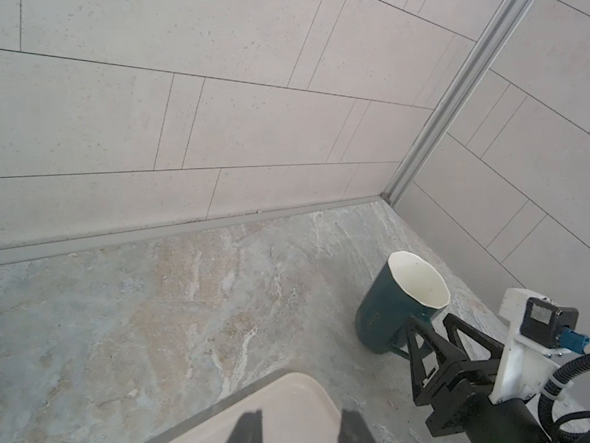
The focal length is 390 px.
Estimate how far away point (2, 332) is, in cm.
34.9
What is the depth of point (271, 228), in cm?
61.4
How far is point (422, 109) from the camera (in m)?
0.768
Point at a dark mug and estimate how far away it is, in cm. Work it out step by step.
Location: (408, 292)
Opposite edges: (370, 350), (429, 264)
Size in the image = sqrt((429 - 370)**2 + (350 - 264)**2) = 104 px
Actual size ~ 12.7 cm
Depth = focal length * actual size / size in the image = 390 * 12.7 / 104 = 47.6 cm
